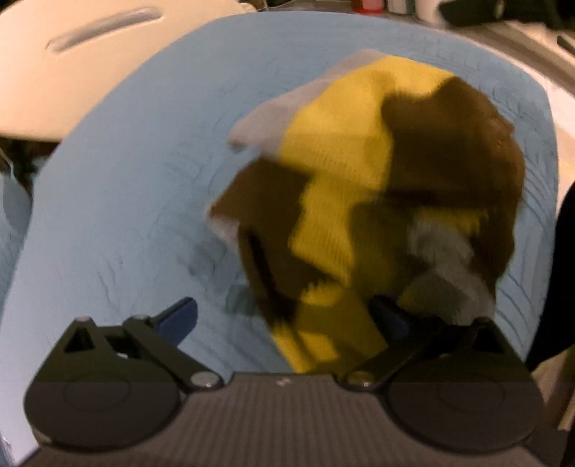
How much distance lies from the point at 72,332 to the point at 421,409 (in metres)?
0.11

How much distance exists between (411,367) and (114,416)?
75 mm

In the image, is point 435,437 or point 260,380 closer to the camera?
point 435,437

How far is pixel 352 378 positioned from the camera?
61 millimetres

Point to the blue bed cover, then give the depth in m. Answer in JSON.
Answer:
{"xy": [144, 179], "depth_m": 0.340}

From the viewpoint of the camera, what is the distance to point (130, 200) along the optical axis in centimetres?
32.7

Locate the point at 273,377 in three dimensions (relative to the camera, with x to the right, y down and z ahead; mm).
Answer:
(-3, 35, 63)

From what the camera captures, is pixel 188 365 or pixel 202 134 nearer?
pixel 188 365

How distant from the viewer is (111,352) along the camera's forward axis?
2.45 inches

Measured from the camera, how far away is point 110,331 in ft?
0.26

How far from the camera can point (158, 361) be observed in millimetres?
67

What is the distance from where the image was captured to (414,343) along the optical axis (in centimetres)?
7.4

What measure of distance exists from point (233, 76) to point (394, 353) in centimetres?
49.8

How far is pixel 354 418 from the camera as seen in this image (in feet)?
0.15

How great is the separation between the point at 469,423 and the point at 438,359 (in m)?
0.03

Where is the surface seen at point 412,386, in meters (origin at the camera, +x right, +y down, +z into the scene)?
(0.032, 0.036, 0.053)

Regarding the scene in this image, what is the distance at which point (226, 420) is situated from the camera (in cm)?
4.6

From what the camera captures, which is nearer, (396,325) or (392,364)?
(392,364)
